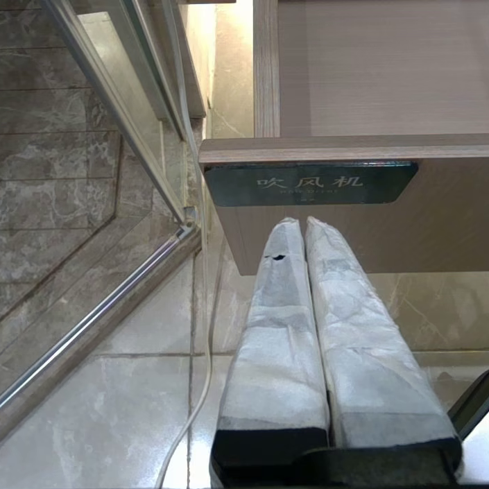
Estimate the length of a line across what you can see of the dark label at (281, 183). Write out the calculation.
Physical size ≈ 9.8 cm
Edge pixels: (207, 185), (409, 181)
Size in the image = sqrt((409 - 207)^2 + (185 - 181)^2) = 202 px
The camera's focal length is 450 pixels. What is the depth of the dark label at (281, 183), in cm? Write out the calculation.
Distance from the camera = focal length * physical size / size in the image = 450 * 9.8 / 202 = 21.8 cm
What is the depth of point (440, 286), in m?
0.607
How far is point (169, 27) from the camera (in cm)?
47.0
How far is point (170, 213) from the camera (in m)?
0.598
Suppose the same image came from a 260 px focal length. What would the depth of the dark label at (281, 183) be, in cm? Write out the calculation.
Distance from the camera = focal length * physical size / size in the image = 260 * 9.8 / 202 = 12.6 cm
